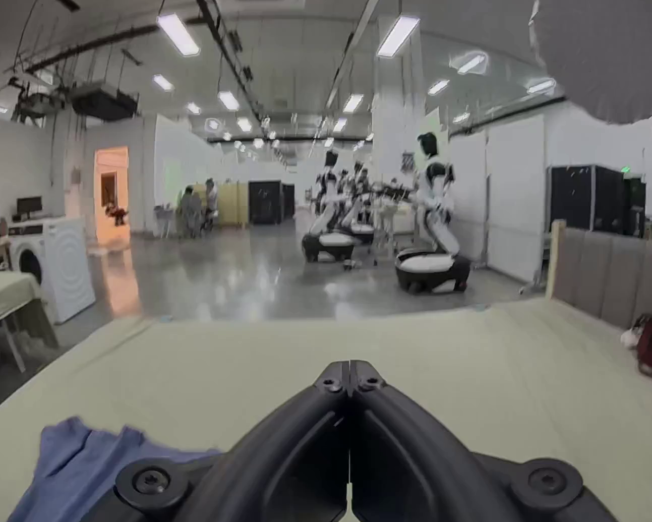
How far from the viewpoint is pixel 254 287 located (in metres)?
3.032

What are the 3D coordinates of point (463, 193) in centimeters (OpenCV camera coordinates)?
(194.2, -93.7, 367.5)

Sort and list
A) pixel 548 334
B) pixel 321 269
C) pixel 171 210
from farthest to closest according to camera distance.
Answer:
pixel 171 210, pixel 321 269, pixel 548 334

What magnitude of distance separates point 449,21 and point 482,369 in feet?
23.739

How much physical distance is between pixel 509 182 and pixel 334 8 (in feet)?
17.122

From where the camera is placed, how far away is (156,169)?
230.89 inches

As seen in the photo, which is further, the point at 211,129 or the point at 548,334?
the point at 211,129

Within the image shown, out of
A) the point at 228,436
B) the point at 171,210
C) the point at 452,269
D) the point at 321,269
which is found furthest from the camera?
the point at 171,210

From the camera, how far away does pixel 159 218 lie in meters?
6.113

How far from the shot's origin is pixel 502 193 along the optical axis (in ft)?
9.203

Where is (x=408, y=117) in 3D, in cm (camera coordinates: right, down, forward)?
(176.6, -310.5, 549.8)

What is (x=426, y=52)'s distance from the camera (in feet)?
19.450

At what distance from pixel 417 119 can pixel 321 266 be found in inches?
161.32

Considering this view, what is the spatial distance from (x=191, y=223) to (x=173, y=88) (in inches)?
182.52

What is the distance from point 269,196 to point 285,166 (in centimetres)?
109.7

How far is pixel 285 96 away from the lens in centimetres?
809.0

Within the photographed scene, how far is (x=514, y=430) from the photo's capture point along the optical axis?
17.26 inches

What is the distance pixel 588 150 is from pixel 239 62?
9.606m

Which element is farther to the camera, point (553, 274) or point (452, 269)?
point (452, 269)

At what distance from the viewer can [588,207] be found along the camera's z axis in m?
2.811

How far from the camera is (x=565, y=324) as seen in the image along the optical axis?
83.0 cm

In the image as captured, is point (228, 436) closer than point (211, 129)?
Yes

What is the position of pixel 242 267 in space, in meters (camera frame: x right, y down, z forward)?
(-1.147, 0.092, 3.834)
